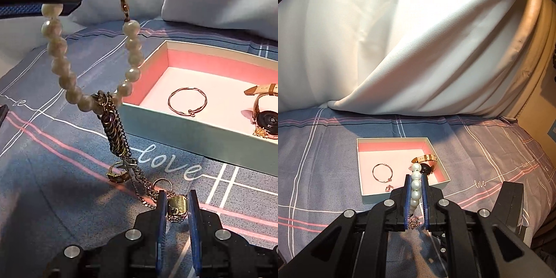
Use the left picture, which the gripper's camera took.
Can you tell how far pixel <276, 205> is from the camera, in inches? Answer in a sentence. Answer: Pixel <276, 205> has a depth from the camera of 5.6 in.
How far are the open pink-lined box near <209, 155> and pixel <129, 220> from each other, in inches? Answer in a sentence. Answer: A string stretched from the open pink-lined box near <209, 155> to pixel <129, 220> would measure 4.0 in.
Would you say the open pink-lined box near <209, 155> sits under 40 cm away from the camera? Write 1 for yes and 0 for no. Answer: 1
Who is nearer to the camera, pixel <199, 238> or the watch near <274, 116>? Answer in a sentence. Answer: Of pixel <199, 238> and the watch near <274, 116>, nearest the camera position is pixel <199, 238>.
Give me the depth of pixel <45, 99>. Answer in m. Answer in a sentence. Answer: The estimated depth of pixel <45, 99> from the camera is 0.349 m.
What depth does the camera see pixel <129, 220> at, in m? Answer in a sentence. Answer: The depth of pixel <129, 220> is 0.169 m.
